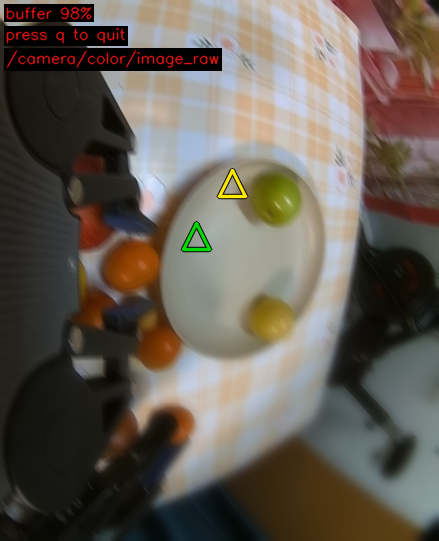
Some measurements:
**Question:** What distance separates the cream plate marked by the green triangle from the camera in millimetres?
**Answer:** The cream plate marked by the green triangle sits about 215 millimetres away.

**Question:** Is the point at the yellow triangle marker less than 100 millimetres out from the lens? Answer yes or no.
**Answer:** No

